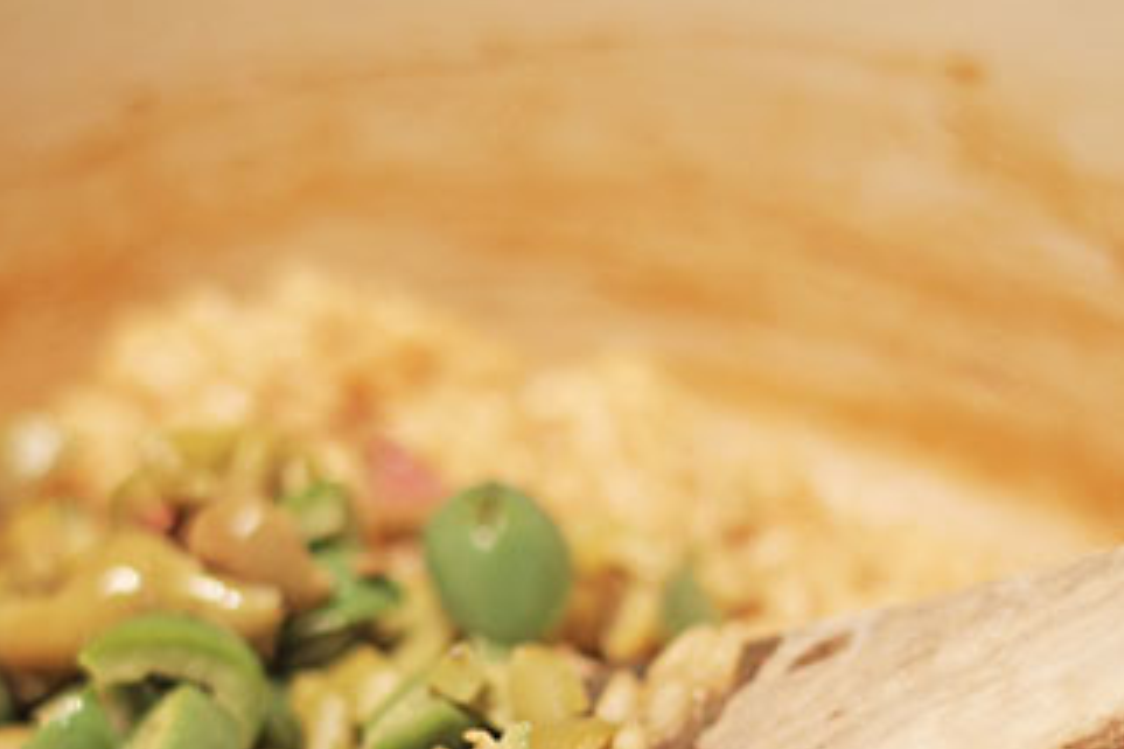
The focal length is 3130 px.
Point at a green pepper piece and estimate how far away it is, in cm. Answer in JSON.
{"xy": [183, 663], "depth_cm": 30.9}
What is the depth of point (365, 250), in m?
0.369
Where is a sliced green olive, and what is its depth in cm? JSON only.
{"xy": [117, 600], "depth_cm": 31.3}
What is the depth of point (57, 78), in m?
0.343
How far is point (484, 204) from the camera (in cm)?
36.3
